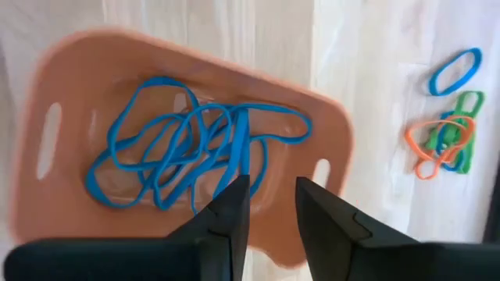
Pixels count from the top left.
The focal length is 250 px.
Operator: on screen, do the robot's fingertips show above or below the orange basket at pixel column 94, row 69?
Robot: below
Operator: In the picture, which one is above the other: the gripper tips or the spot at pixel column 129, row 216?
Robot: the gripper tips
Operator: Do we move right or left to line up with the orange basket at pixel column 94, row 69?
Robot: left
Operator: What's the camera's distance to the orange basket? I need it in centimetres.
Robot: ~13.5 centimetres
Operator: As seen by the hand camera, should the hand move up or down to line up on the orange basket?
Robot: up
